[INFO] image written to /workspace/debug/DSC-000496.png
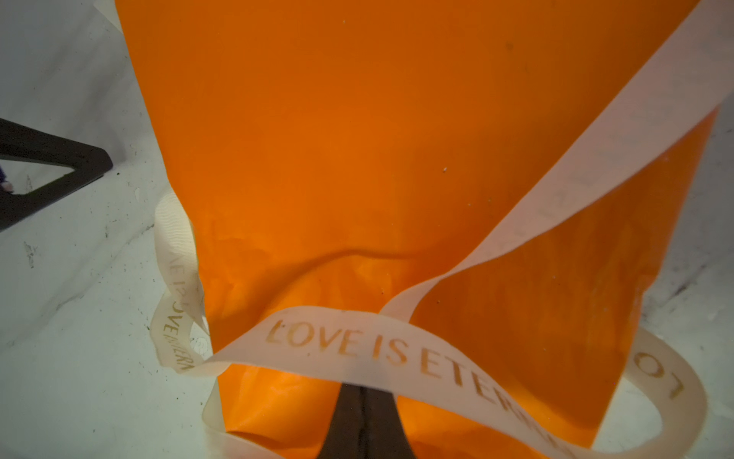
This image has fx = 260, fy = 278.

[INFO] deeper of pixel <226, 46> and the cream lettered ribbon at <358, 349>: pixel <226, 46>
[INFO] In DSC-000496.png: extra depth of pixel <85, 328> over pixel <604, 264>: 0.130 m
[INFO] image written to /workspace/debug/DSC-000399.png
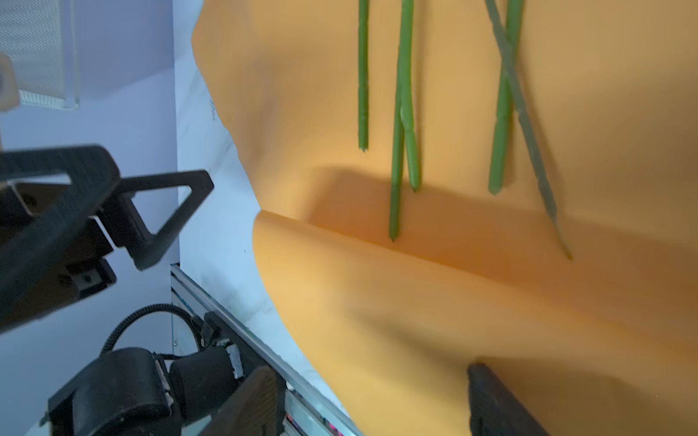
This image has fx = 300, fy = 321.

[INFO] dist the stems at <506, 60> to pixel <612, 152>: 0.054 m
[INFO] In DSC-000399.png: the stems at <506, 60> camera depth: 0.121 m
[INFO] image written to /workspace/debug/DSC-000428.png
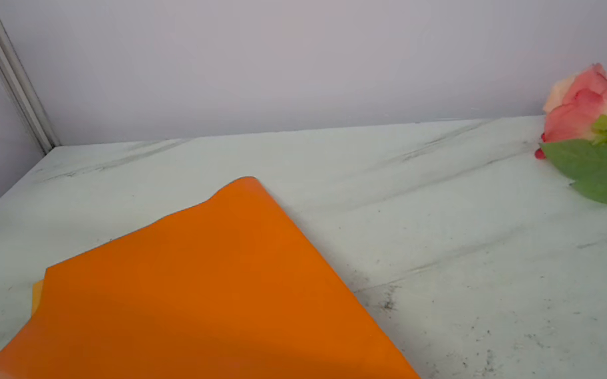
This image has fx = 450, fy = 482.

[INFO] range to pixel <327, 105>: 0.601 m
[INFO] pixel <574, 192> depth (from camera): 0.439 m
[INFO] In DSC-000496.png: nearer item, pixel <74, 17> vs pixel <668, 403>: pixel <668, 403>
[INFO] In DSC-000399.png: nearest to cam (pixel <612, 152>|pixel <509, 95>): pixel <612, 152>
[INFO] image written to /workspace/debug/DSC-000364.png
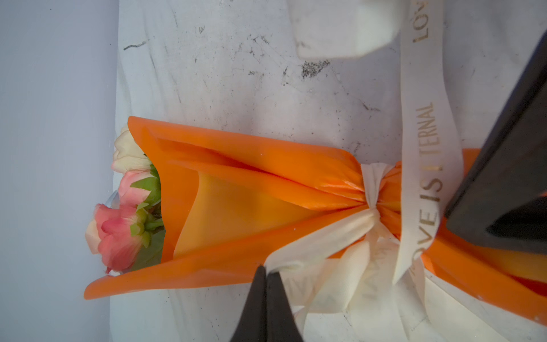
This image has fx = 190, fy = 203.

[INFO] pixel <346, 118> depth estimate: 0.174 m
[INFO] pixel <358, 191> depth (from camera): 0.133 m
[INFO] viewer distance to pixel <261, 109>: 0.216 m
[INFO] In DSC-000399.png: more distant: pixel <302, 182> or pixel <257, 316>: pixel <257, 316>
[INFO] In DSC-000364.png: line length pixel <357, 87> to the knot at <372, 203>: 0.098 m
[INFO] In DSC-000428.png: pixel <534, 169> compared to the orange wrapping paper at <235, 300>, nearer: the orange wrapping paper at <235, 300>
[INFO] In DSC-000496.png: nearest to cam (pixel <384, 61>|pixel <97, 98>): pixel <384, 61>
